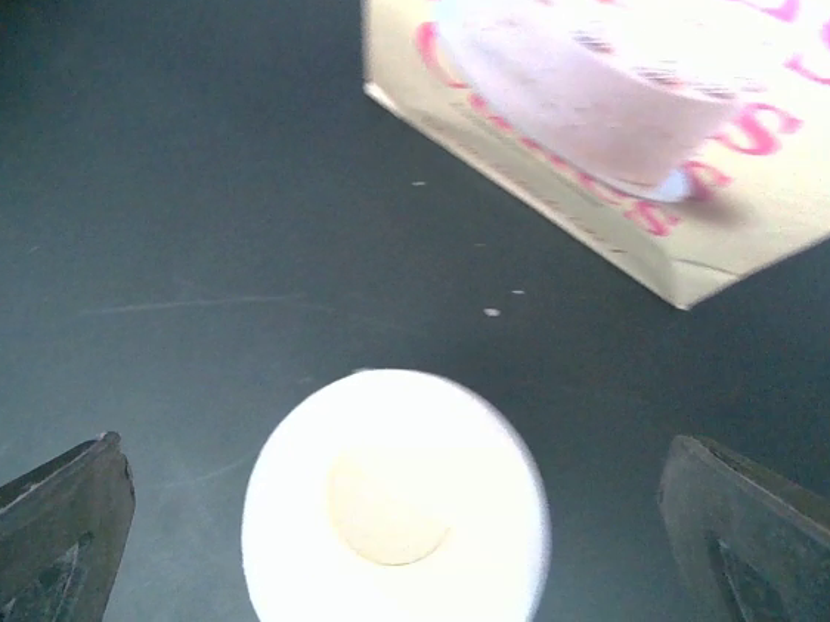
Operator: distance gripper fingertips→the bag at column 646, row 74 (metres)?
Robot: 0.144
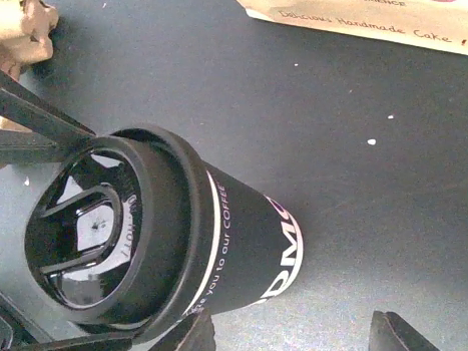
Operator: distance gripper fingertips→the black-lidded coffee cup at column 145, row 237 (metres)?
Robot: 0.061
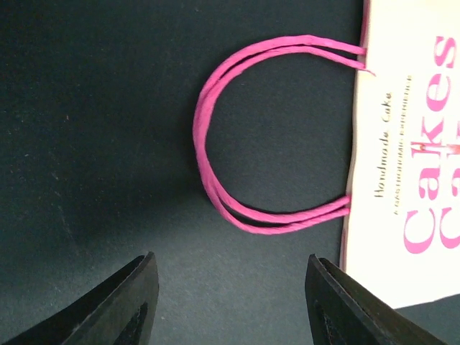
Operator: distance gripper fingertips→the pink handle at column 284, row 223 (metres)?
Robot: 0.059
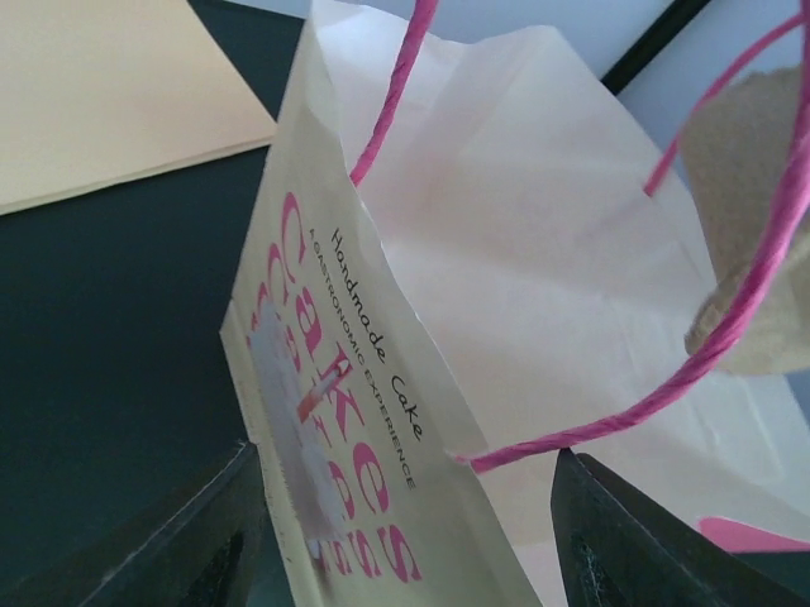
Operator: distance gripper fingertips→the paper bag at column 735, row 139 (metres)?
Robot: 0.091
